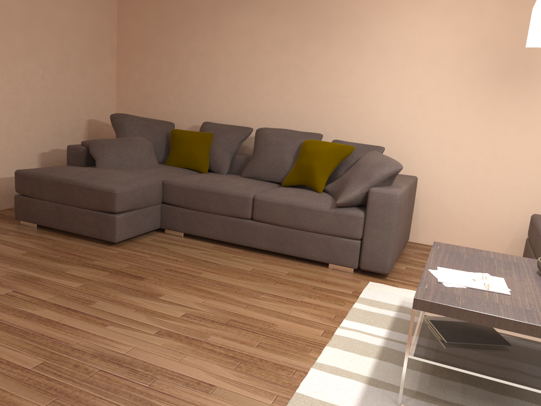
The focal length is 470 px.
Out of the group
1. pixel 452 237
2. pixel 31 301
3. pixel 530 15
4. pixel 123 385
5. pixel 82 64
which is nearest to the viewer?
pixel 123 385

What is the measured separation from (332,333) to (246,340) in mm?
554

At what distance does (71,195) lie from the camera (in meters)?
4.30

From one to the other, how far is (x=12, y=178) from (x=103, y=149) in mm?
1220

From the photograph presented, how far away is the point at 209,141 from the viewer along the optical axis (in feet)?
17.7

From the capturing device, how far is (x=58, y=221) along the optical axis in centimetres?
442

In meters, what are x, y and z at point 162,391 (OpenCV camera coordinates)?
(-0.51, 0.89, 2.23)

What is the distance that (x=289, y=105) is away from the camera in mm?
5543

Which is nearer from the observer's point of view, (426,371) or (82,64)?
(426,371)

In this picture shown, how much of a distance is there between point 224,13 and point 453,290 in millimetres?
4583

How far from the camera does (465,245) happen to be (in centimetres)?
501

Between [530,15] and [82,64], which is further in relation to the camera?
[82,64]

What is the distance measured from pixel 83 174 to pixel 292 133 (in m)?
2.14

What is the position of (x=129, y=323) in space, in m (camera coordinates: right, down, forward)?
(-0.86, 0.73, 2.87)

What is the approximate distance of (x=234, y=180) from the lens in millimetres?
4790

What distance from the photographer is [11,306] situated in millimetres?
2953

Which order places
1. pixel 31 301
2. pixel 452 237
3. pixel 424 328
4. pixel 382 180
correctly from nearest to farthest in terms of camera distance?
1. pixel 424 328
2. pixel 31 301
3. pixel 382 180
4. pixel 452 237

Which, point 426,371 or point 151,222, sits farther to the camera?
point 151,222

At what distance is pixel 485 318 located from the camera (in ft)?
6.69

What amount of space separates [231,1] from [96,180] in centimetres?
279

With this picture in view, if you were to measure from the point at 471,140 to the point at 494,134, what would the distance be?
0.22 m

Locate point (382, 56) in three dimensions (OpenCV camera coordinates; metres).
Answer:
(1.20, -1.56, 5.04)

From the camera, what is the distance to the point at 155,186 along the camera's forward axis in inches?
180
